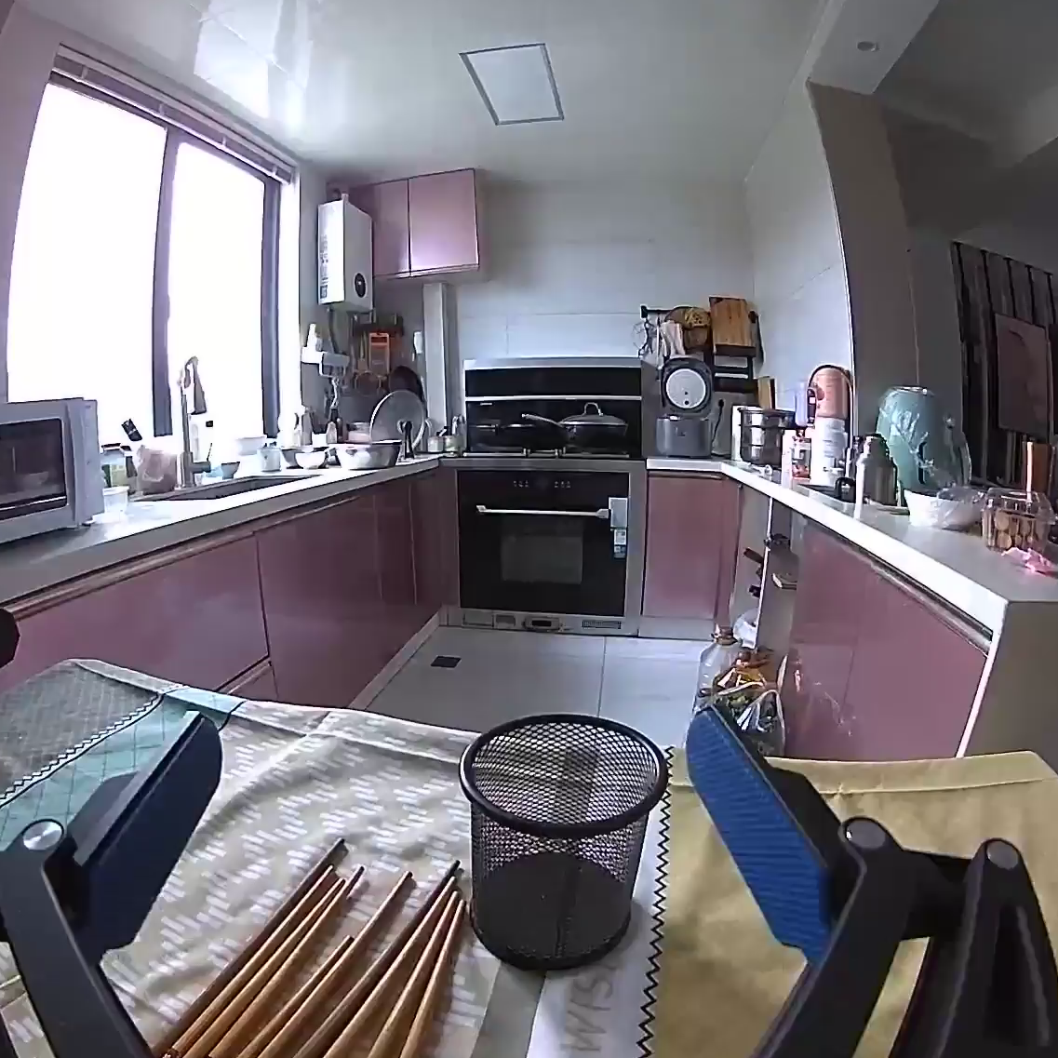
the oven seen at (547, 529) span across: 2.7 feet
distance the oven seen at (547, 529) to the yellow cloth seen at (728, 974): 7.7 feet
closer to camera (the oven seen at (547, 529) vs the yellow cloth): the yellow cloth
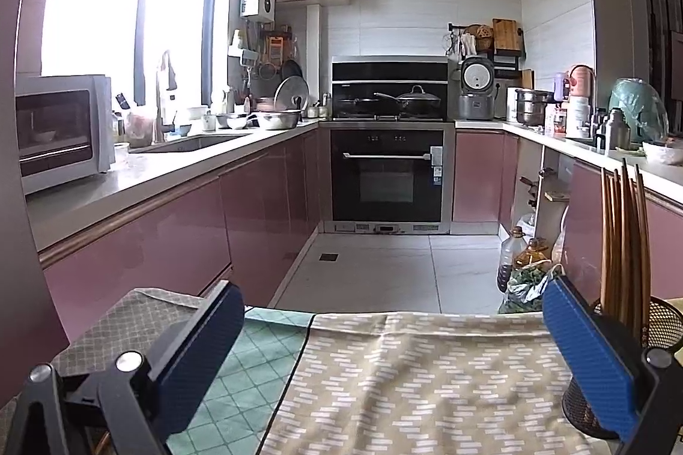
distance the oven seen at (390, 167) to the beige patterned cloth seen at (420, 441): 7.5 feet
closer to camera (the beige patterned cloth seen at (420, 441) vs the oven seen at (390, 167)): the beige patterned cloth
